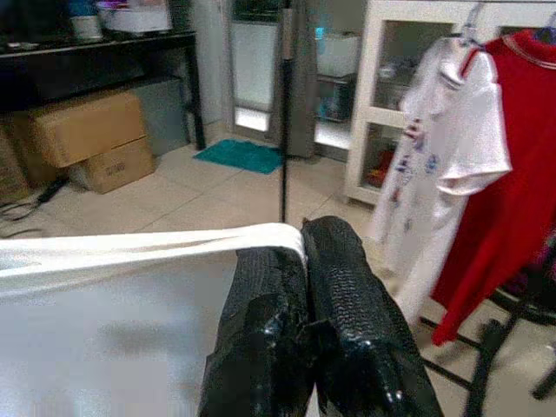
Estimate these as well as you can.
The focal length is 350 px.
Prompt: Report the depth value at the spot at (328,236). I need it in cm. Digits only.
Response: 8.3

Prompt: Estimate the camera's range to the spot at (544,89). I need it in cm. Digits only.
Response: 53.1

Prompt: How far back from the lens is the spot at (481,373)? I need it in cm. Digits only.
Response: 89.8

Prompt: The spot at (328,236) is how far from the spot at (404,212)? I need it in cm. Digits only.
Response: 83.4

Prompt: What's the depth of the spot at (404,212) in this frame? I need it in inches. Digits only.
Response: 33.9

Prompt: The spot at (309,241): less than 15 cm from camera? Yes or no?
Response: Yes.

